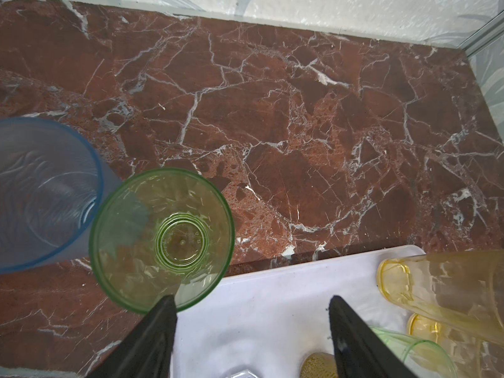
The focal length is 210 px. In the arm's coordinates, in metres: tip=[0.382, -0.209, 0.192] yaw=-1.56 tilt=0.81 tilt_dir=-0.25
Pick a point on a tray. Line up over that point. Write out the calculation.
Tray: at (264, 314)
Going straight down, the gripper lands at: (215, 278)
Error right in the picture: about 0.062 m
Error up in the picture: about -0.040 m
Picture right, in the arm's axes = (cos(yaw), sin(yaw)) = (cos(-1.56), sin(-1.56)) = (0.011, -1.000)
Picture up, in the arm's axes = (-sin(yaw), cos(yaw)) = (1.000, 0.011)
Move = error right * picture right + error up * picture up = 0.062 * (0.011, -1.000) + (-0.040) * (1.000, 0.011) = (-0.039, -0.062) m
New position = tip + move = (0.382, -0.209) + (-0.039, -0.062) = (0.343, -0.271) m
Distance to move = sqrt((-0.039)^2 + (-0.062)^2) = 0.073 m
Lined up to begin with (within 0.02 m)? 0.073 >= 0.02, so no
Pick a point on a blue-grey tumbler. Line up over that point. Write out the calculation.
Blue-grey tumbler: at (19, 196)
Going straight down, the gripper lands at: (215, 278)
Error right in the picture: about -0.158 m
Error up in the picture: about 0.062 m
Picture right, in the arm's axes = (cos(yaw), sin(yaw)) = (cos(-1.56), sin(-1.56)) = (0.011, -1.000)
Picture up, in the arm's axes = (-sin(yaw), cos(yaw)) = (1.000, 0.011)
Move = error right * picture right + error up * picture up = -0.158 * (0.011, -1.000) + 0.062 * (1.000, 0.011) = (0.060, 0.159) m
New position = tip + move = (0.382, -0.209) + (0.060, 0.159) = (0.442, -0.050) m
Distance to move = sqrt(0.060^2 + 0.159^2) = 0.170 m
Lined up to begin with (within 0.02 m)? 0.170 >= 0.02, so no
